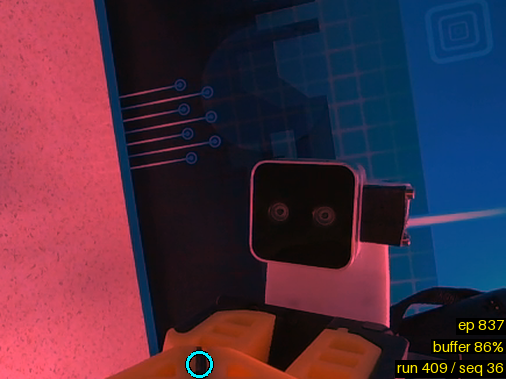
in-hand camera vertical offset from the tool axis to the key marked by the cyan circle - up by 1 cm
